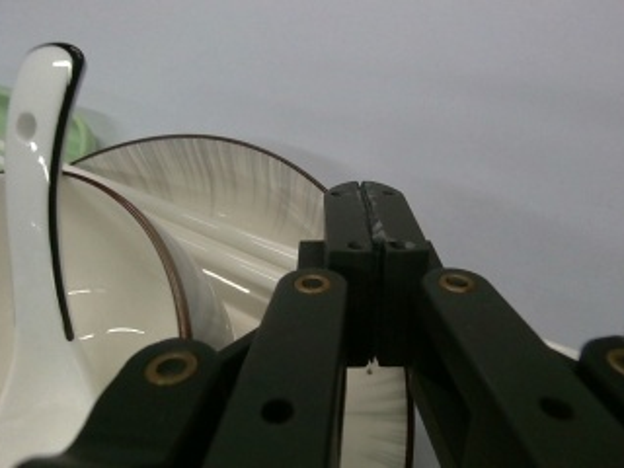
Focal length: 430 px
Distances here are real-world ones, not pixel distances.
Q: distance between the spot at x=578, y=168 and the spot at x=570, y=201? Use a full sentence.
Answer:
distance from the spot at x=578, y=168 to the spot at x=570, y=201 is roughly 1.4cm
If I drew a straight line from the spot at x=373, y=295 to the spot at x=379, y=377, how long would it be? Tell me briefly.
Answer:
Straight-line distance, the spot at x=373, y=295 to the spot at x=379, y=377: 4.2cm.
depth of the spot at x=379, y=377
Use a full sentence.
Answer:
Judging by eye, the spot at x=379, y=377 is 11.7cm from the camera.
Distance from camera to the spot at x=439, y=158: does it exceed 30cm?
Answer:
No
Could you work out the distance between the spot at x=439, y=158 and the spot at x=398, y=283? Use a full sentence.
Answer:
As the crow flies, the spot at x=439, y=158 to the spot at x=398, y=283 is 9.2cm.
How much more remote from the camera is the spot at x=570, y=201 than the spot at x=373, y=295? Use a full sentence.
Answer:
The extra depth of the spot at x=570, y=201 over the spot at x=373, y=295 is 5.5cm.
Which is nearer to the camera, would you say: the spot at x=137, y=47 or the spot at x=578, y=168? Use a full sentence.
Answer:
Of the spot at x=578, y=168 and the spot at x=137, y=47, the one nearer the lens is the spot at x=578, y=168.
How far is the spot at x=398, y=283 from where the picture was taken? Use a full sentence.
Answer:
From the lens, the spot at x=398, y=283 is about 8.3cm away.
